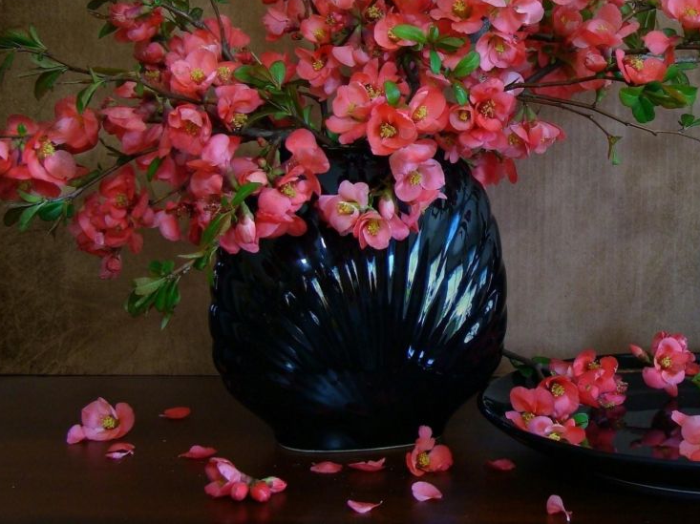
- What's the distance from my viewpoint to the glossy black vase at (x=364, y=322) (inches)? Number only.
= 33.4
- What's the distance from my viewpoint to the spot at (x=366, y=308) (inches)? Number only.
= 33.4
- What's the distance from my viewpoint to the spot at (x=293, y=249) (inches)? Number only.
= 33.2
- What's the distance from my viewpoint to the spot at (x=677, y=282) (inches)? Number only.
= 44.1
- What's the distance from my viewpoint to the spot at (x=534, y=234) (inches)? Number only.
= 44.0
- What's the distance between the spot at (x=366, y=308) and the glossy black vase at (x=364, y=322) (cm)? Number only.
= 0.9
